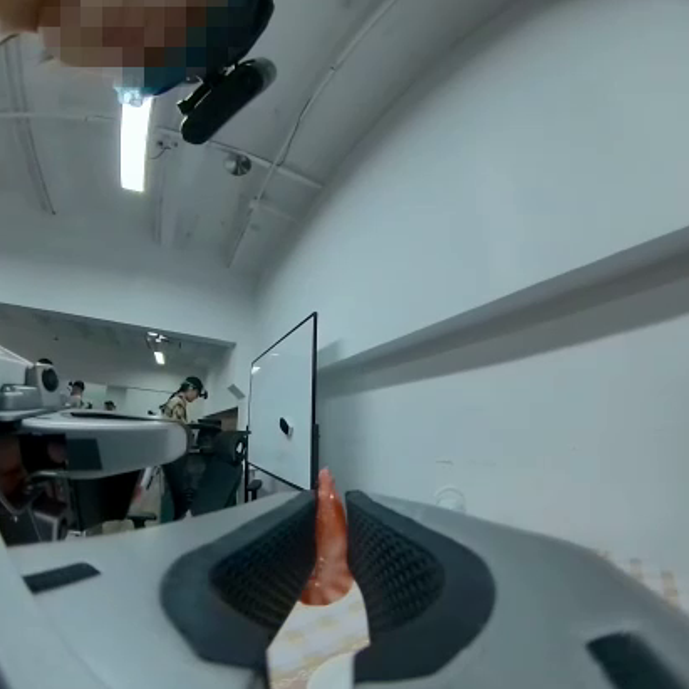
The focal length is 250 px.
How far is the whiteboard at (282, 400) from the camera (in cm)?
160.7
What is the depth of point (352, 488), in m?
1.371
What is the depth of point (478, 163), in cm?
70.5
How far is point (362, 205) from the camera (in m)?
1.338
